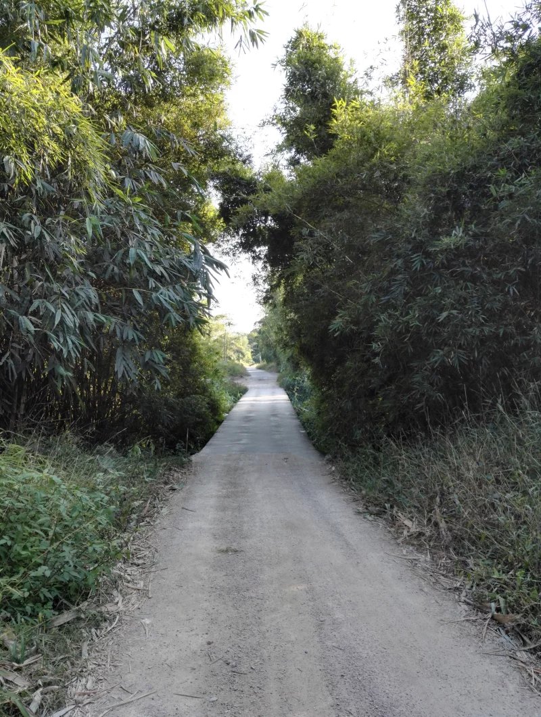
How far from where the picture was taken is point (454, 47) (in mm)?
7344

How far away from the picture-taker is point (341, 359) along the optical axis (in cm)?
732

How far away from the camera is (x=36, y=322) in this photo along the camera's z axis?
4.09 meters

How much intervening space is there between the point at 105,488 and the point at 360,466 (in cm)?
306

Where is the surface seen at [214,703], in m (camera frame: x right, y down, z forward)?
(-0.23, 1.43, 2.08)

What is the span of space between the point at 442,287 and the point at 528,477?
5.40ft

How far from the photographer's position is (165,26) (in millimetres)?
5703

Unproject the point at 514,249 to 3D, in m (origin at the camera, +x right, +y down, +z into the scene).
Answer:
(2.00, -0.89, 4.11)

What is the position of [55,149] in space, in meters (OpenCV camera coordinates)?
(-1.67, -1.62, 3.89)

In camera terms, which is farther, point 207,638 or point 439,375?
point 439,375

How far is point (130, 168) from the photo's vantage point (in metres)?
5.60

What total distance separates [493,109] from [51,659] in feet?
16.8

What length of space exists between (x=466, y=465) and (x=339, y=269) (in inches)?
121

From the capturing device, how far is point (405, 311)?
4582mm

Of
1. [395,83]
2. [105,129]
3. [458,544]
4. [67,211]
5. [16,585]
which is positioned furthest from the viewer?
[395,83]

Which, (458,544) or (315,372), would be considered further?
(315,372)

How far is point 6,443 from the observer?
4.36 meters

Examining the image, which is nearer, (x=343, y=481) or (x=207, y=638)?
(x=207, y=638)

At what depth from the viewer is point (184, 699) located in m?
2.11

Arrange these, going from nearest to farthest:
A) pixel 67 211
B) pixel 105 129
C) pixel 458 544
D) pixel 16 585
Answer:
pixel 16 585 < pixel 458 544 < pixel 67 211 < pixel 105 129

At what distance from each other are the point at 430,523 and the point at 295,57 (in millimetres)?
7251

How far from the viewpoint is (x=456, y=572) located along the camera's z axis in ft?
10.8

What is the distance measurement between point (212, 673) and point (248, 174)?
8.05m
